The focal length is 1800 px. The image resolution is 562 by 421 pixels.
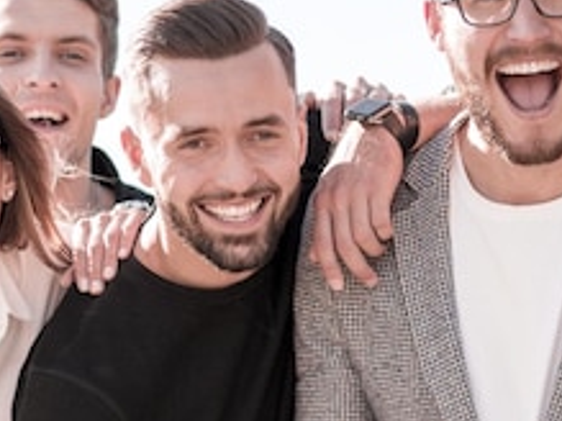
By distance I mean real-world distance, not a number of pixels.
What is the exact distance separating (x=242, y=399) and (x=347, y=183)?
0.58 m

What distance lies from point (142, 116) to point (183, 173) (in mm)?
206

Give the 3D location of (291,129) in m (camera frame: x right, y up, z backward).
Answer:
(0.02, 0.19, -4.31)

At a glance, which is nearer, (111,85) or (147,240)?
(147,240)

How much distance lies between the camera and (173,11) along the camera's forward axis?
14.2ft

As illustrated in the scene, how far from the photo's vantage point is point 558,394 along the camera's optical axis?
4.03 meters

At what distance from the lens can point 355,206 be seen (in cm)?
424

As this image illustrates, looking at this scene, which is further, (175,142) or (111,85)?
(111,85)

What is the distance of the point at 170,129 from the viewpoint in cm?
422

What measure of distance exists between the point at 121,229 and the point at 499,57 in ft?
3.42

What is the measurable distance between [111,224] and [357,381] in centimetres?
75

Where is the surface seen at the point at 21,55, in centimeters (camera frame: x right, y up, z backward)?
(-84, 50, -587)

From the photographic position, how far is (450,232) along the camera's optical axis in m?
4.25

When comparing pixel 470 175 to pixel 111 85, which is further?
pixel 111 85

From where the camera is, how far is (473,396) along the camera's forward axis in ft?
13.6

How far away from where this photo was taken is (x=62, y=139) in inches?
227

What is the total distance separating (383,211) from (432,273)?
185mm

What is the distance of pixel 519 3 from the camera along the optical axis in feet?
13.5

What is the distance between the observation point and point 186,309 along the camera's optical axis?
4.28 meters

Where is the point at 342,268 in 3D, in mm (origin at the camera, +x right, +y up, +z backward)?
(147, -137, -4269)

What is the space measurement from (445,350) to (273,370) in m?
0.46
